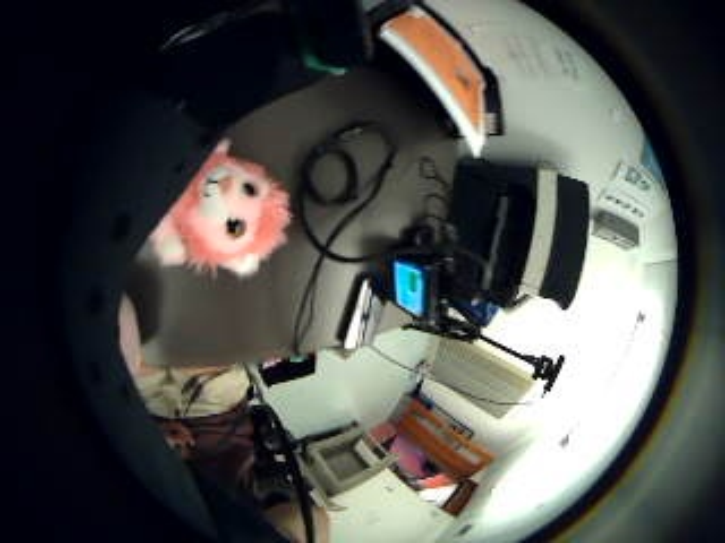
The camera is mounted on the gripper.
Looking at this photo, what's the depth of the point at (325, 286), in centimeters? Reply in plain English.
From the viewpoint of this photo, the point at (325, 286) is 26.9 cm away.
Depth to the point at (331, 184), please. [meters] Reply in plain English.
The estimated depth of the point at (331, 184) from the camera is 0.225 m.
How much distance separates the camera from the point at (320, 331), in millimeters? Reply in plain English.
The distance from the camera to the point at (320, 331) is 291 mm.
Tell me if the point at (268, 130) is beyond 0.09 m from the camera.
Yes
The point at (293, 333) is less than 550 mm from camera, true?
Yes
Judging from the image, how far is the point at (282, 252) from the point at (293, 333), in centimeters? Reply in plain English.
Straight-line distance, the point at (282, 252) to the point at (293, 333): 13.7 cm.
